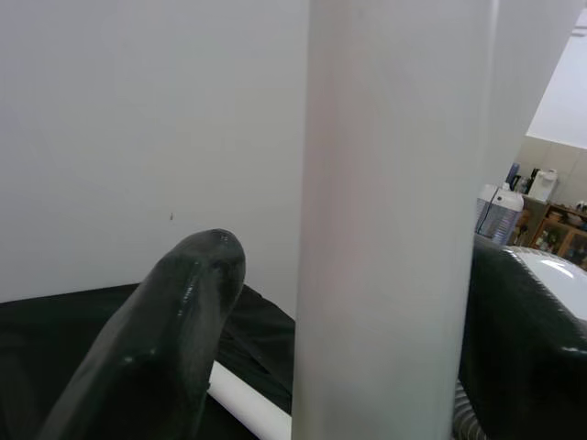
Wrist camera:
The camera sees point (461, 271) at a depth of 6.6 cm.
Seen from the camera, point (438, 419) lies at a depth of 6.7 cm.
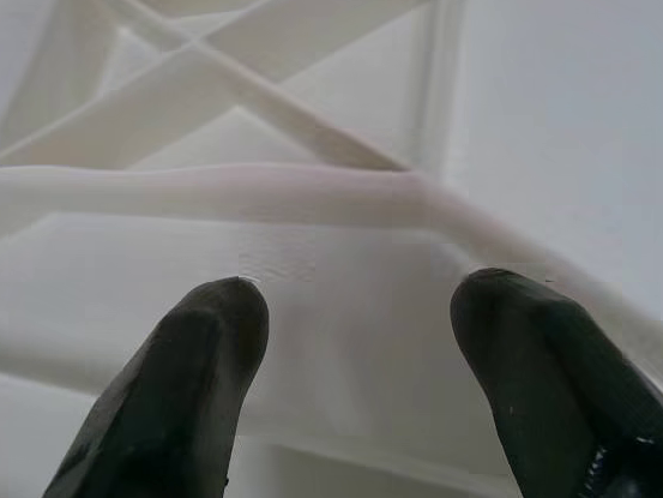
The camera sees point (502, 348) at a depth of 8.2 cm.
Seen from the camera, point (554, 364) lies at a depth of 6.6 cm.
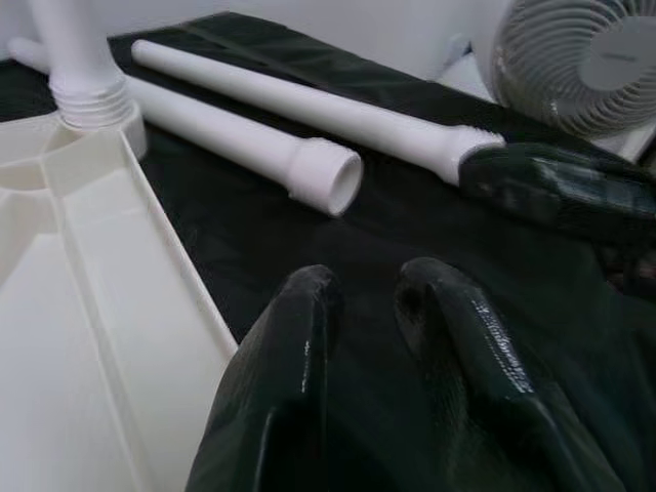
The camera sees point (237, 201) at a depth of 27.0 cm.
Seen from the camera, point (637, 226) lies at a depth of 14.0 cm.
